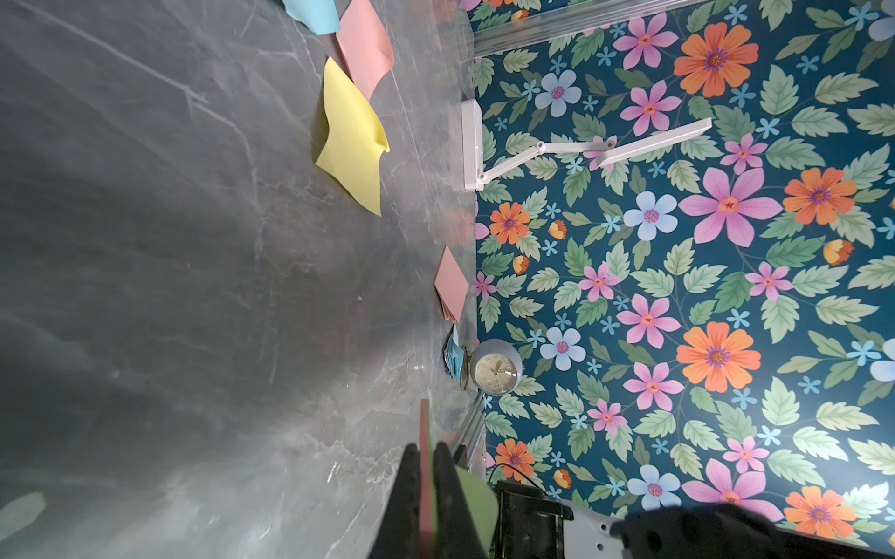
Q1. What distance separates the small round clock from the camera (inches)?
A1. 20.5

Q2. Do you know how wide the small round clock is (inches)?
A2. 3.4

Q3. Could you estimate how far the white folding stand is from the camera (inches)?
A3. 22.1

Q4. If you measured straight from the white folding stand at (477, 177) to the small round clock at (495, 364) with a ruler, what would you get (inches)?
A4. 12.1

